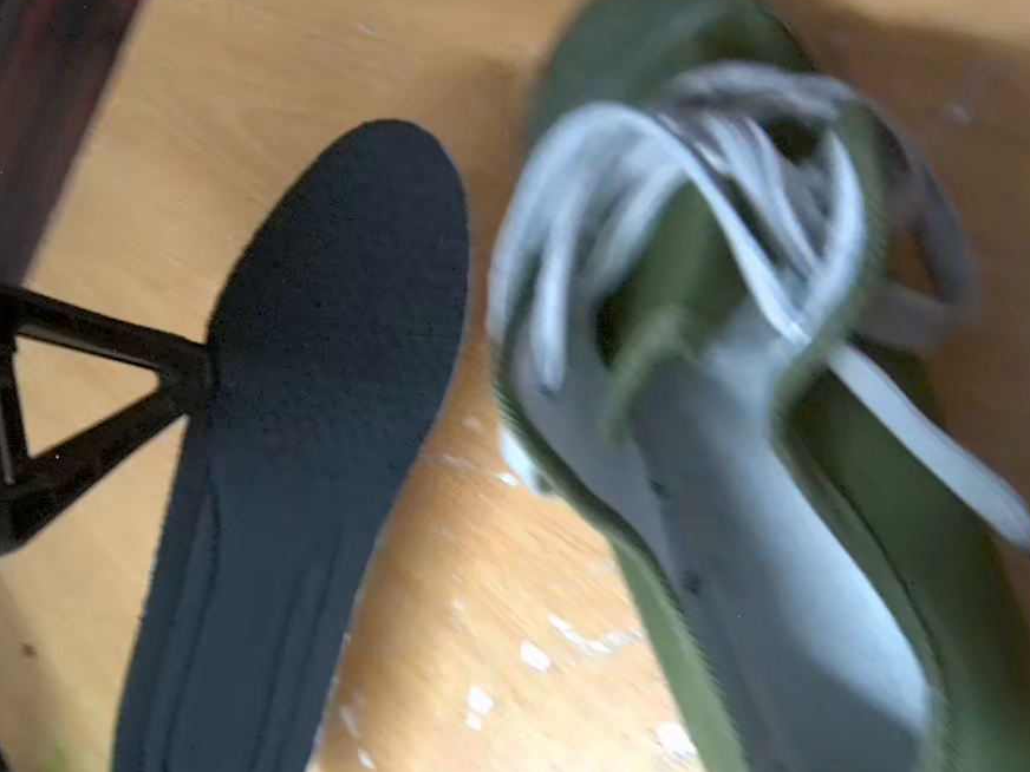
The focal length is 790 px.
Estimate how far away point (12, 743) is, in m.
0.42
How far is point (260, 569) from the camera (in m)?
0.23
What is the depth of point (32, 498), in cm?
16.3
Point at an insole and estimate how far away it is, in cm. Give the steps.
Location: (334, 333)
Edges: (178, 466), (379, 532)
Size in pixels = √((379 - 178)² + (532 - 466)²) = 212 px
True size ≈ 6.1 cm
Depth = focal length · true size / size in pixels = 790 · 6.1 / 212 = 22.7 cm
